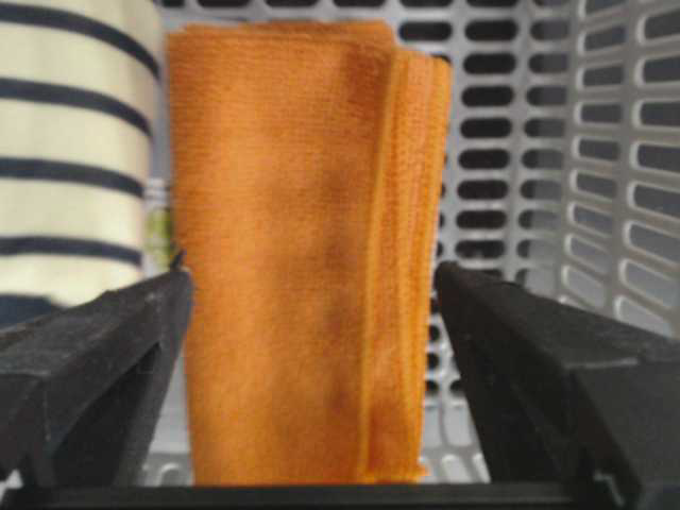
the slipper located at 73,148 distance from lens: 18 centimetres
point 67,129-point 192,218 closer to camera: point 67,129
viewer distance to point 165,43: 20 centimetres
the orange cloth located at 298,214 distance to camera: 21 centimetres
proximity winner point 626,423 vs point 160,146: point 626,423
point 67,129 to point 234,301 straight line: 7 centimetres
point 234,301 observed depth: 21 centimetres
